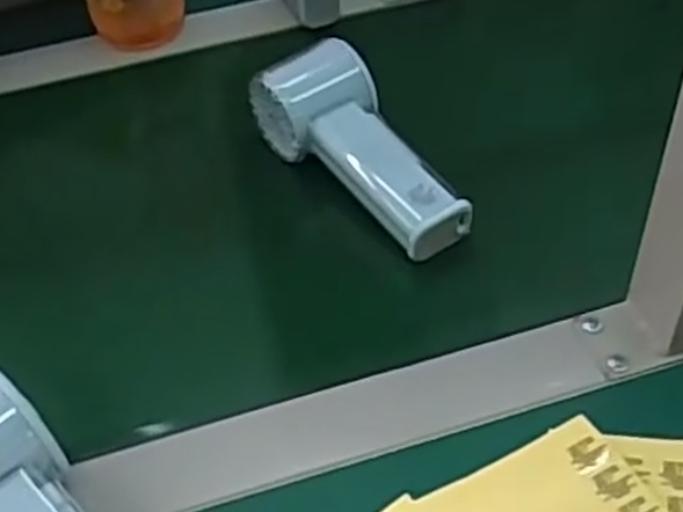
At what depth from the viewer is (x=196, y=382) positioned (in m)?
0.781

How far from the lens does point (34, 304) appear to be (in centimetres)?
74.1

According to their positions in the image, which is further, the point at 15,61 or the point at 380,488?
the point at 15,61

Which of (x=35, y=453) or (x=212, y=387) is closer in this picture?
(x=35, y=453)

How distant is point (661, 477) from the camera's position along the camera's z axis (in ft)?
1.288

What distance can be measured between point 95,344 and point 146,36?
0.271 meters

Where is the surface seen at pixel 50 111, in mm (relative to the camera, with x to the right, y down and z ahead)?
(-216, -107, 683)

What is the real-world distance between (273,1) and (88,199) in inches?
8.41

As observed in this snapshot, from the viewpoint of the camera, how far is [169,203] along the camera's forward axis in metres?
0.740

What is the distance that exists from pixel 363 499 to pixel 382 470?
0.62 inches

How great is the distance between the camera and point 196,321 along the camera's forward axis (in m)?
0.772

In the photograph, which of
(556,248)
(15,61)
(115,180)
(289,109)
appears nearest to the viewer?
(289,109)

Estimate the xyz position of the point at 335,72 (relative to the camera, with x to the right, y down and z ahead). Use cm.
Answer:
(-0.3, -10.6, 53.3)

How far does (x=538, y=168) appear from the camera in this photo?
587 mm

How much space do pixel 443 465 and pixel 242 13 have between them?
38.6cm

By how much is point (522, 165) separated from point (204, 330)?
0.319 meters

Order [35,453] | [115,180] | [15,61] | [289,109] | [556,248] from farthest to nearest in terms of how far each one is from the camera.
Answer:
[115,180]
[15,61]
[556,248]
[289,109]
[35,453]

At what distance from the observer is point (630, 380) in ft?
1.420

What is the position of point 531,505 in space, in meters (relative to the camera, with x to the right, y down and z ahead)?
(0.080, 0.105, 0.387)

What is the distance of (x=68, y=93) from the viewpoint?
2.234 ft

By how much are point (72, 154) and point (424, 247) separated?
33.9cm

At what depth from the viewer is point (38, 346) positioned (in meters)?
0.752

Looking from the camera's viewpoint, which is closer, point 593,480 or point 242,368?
point 593,480
